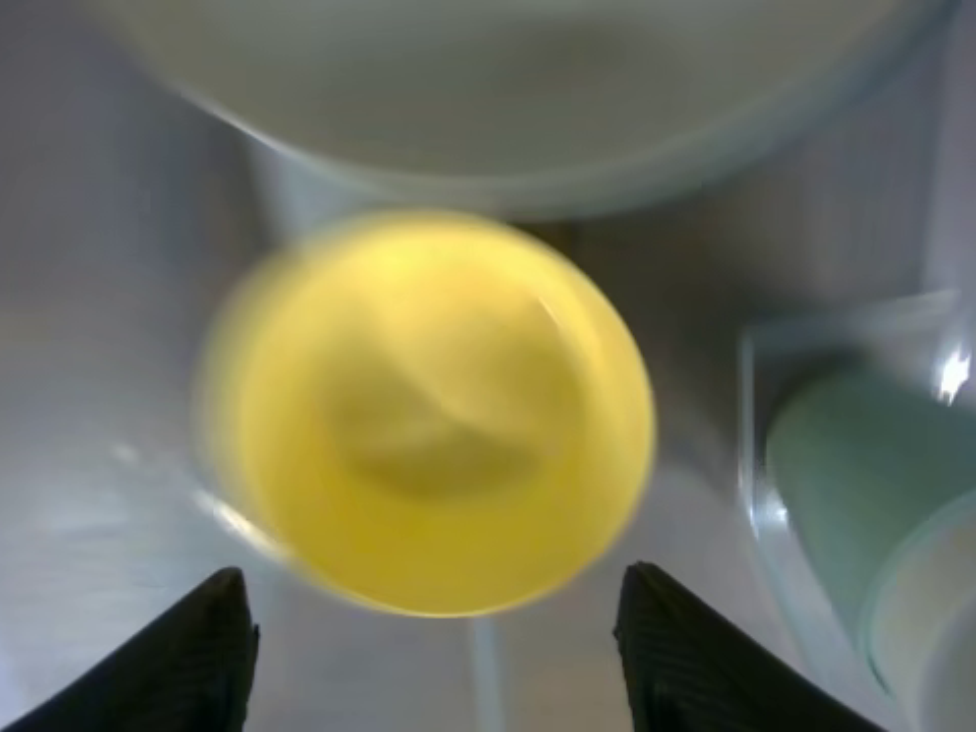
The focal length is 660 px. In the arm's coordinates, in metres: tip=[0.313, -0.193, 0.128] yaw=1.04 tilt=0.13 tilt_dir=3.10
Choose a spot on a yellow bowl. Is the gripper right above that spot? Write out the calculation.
Yellow bowl: pixel (432, 407)
Spot straight below the gripper: (464, 336)
Offset right in the image ≈ -0.010 m
Offset up in the image ≈ -0.026 m
Image right, in the arm's axes = (cos(yaw), sin(yaw)) = (cos(1.04), sin(1.04)) = (0.506, 0.862)
Image up, in the arm's axes = (-sin(yaw), cos(yaw)) = (-0.862, 0.506)
Move = offset right × image right + offset up × image up = -0.010 × (0.506, 0.862) + (-0.026) × (-0.862, 0.506) = (0.017, -0.022) m
Target = tip + move = (0.313, -0.193) + (0.017, -0.022) = (0.330, -0.215) m
Distance to move = √(0.017² + (-0.022)²) = 0.028 m
Lined up (within 0.02 m)? 0.028 ≥ 0.02, so no
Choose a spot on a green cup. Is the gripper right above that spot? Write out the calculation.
Green cup: pixel (930, 529)
Spot straight below the gripper: (464, 336)
Offset right in the image ≈ 0.097 m
Offset up in the image ≈ -0.011 m
Image right, in the arm's axes = (cos(yaw), sin(yaw)) = (cos(1.04), sin(1.04)) = (0.506, 0.862)
Image up, in the arm's axes = (-sin(yaw), cos(yaw)) = (-0.862, 0.506)
Move = offset right × image right + offset up × image up = 0.097 × (0.506, 0.862) + (-0.011) × (-0.862, 0.506) = (0.059, 0.078) m
Target = tip + move = (0.313, -0.193) + (0.059, 0.078) = (0.372, -0.115) m
Distance to move = √(0.059² + 0.078²) = 0.098 m
Lined up (within 0.02 m)? 0.098 ≥ 0.02, so no
